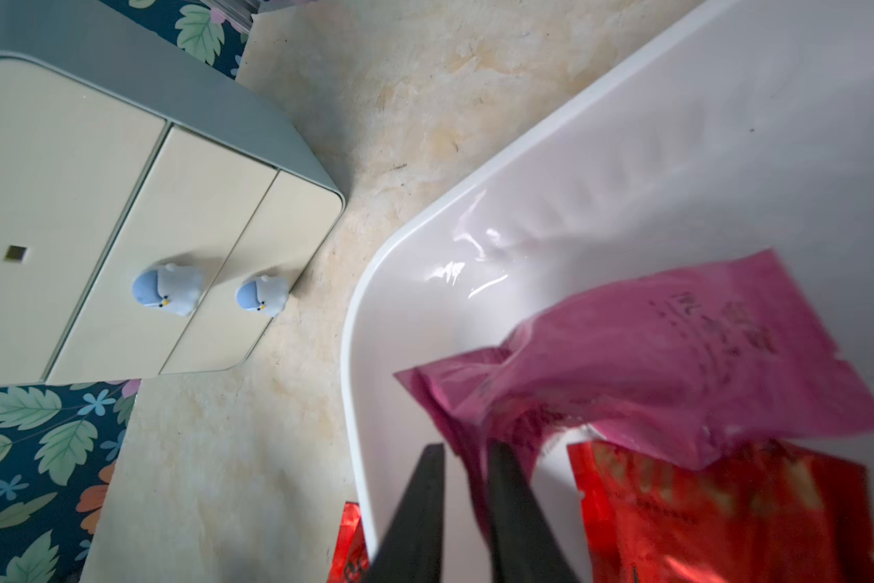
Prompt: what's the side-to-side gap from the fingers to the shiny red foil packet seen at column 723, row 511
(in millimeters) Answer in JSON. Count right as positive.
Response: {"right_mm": 76}

